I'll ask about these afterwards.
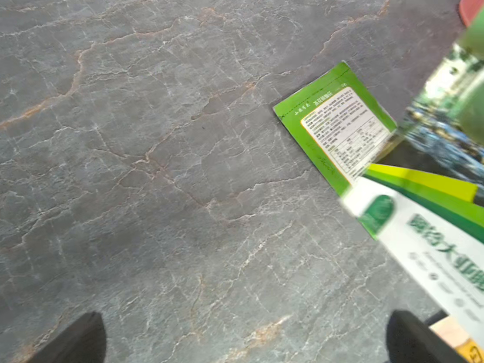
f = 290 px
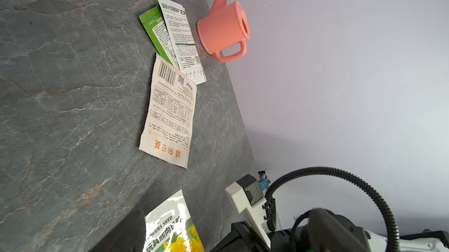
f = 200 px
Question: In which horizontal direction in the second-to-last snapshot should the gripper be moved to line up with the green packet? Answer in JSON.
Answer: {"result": "right"}

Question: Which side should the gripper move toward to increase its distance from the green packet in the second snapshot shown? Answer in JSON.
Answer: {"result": "right"}

